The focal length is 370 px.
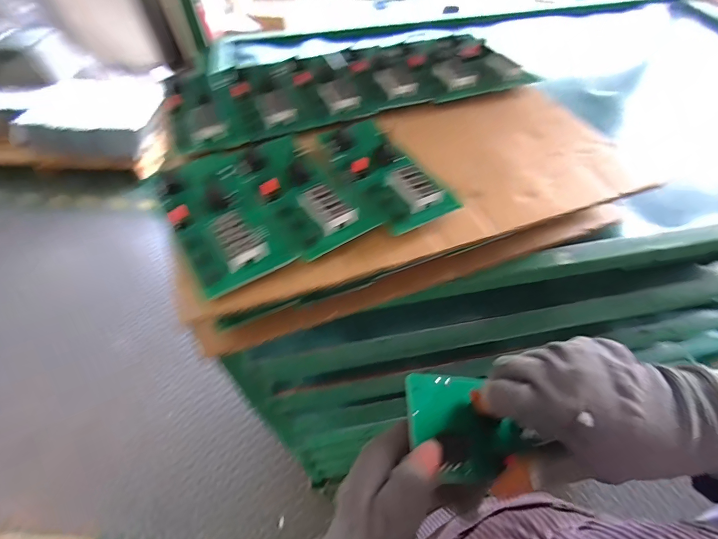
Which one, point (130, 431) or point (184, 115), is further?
point (130, 431)

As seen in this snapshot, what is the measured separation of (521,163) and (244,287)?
10.30 inches

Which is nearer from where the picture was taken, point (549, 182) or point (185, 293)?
point (185, 293)

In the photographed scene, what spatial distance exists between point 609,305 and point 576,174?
20.4 cm

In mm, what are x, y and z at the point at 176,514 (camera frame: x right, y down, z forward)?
(-554, 741, 1134)

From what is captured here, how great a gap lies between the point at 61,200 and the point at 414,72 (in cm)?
236.7

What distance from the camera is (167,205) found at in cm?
27.4

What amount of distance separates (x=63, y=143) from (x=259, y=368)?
224.8 centimetres

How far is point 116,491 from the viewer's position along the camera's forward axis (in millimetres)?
1151

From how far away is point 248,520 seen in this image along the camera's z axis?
3.590 feet

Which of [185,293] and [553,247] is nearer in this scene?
[185,293]

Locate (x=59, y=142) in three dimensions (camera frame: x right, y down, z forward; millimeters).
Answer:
(-1563, -665, 1957)

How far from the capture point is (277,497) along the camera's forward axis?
115.2 cm

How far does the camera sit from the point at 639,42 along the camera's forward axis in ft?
2.513

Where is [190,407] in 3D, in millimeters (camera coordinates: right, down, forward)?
(-566, 465, 1260)

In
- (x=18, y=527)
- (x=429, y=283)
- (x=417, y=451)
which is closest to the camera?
(x=417, y=451)

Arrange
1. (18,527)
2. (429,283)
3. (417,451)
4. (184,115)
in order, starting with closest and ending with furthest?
(417,451)
(429,283)
(184,115)
(18,527)

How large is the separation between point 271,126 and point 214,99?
0.072 m

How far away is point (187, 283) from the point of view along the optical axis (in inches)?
9.44

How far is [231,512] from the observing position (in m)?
1.118

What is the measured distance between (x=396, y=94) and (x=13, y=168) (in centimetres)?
272.5

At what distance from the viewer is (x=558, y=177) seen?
32.7cm

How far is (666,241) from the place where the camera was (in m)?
0.340
